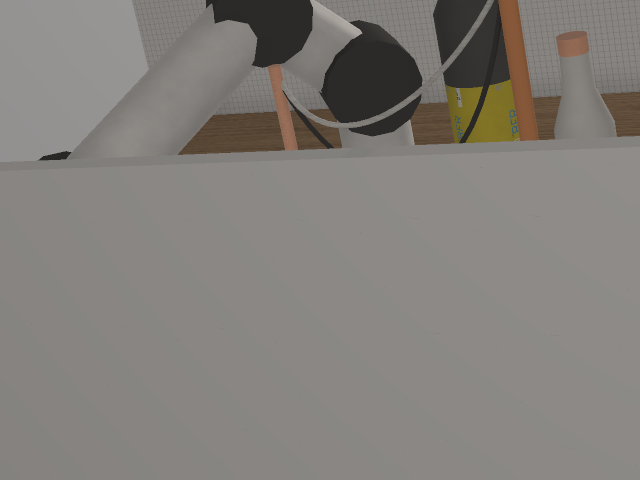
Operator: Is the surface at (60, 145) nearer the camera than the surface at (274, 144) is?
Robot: nope
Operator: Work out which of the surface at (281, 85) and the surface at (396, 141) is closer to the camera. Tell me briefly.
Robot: The surface at (281, 85), by the look of it.
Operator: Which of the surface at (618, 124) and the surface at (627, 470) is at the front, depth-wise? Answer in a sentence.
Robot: The nearer one is the surface at (627, 470).
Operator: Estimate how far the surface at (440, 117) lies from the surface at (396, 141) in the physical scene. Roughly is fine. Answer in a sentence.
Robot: They're about 0.4 m apart.
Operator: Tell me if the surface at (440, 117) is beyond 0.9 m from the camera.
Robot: yep
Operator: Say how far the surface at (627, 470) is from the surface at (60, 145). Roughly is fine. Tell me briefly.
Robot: Just about 4.3 m.
